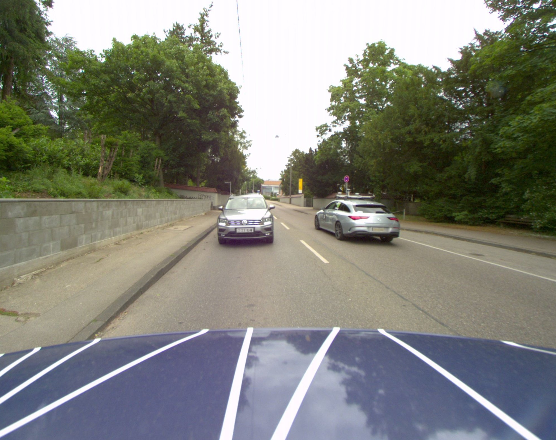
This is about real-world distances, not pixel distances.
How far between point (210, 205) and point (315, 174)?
1264 centimetres

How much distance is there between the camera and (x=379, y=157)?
16.7 m

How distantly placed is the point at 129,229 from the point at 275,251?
15.2ft

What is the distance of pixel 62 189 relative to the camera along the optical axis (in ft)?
24.1

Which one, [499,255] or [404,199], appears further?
[404,199]

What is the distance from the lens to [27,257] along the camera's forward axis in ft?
13.2

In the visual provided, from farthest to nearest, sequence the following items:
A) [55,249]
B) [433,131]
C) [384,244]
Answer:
[433,131] → [384,244] → [55,249]

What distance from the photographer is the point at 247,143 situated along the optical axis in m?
39.6

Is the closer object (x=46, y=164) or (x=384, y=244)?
(x=384, y=244)

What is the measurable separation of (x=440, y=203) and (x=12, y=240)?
1888 centimetres

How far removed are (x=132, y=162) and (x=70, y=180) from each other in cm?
335

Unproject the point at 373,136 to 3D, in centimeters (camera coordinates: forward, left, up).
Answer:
(1647, -592, 532)

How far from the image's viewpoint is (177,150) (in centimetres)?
2013

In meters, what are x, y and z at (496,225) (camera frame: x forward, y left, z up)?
(14.96, -11.44, -0.24)

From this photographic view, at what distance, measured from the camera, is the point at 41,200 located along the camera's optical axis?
613cm

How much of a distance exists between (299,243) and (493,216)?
485 inches

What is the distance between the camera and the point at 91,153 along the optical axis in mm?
11062

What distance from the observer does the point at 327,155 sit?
27.7 m

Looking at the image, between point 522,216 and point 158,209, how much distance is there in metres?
17.3

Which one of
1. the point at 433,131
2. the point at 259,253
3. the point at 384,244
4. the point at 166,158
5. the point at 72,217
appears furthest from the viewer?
the point at 166,158

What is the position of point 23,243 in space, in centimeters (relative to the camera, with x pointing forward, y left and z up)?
(392, 434, -41)

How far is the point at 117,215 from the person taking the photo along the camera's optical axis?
6.91m

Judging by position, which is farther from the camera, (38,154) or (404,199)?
(404,199)
